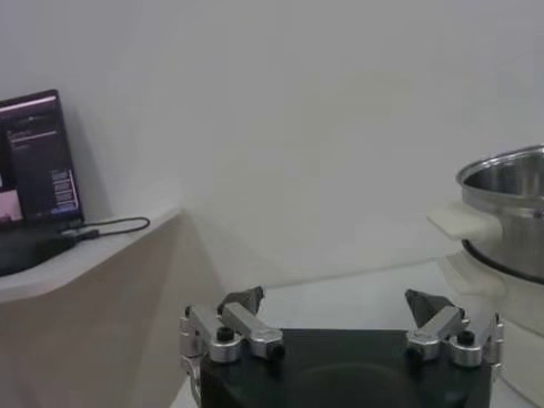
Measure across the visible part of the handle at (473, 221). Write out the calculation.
Physical size ≈ 6.5 cm
Endpoints: (430, 221), (499, 221)
Apparent size = 499 - 430 = 69 px
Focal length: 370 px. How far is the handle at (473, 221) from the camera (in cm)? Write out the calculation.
Distance = focal length * physical size / apparent size = 370 * 6.5 / 69 = 34.9 cm
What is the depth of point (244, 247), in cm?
73.8
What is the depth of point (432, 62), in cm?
63.8
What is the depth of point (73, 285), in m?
0.795
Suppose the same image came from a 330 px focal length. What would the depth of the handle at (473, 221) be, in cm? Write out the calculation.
Distance = focal length * physical size / apparent size = 330 * 6.5 / 69 = 31.1 cm
